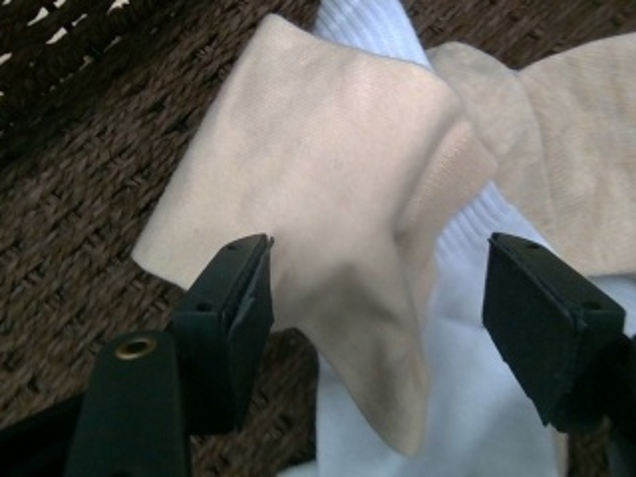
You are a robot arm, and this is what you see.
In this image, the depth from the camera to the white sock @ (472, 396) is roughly 0.140 m.
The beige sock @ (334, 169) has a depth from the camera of 0.108 m.
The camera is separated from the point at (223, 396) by 0.070 m.
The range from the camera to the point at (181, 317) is 0.067 m.
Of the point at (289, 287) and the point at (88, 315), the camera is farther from the point at (88, 315).
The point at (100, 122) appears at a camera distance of 0.161 m.
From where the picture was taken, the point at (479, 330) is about 0.144 m away.
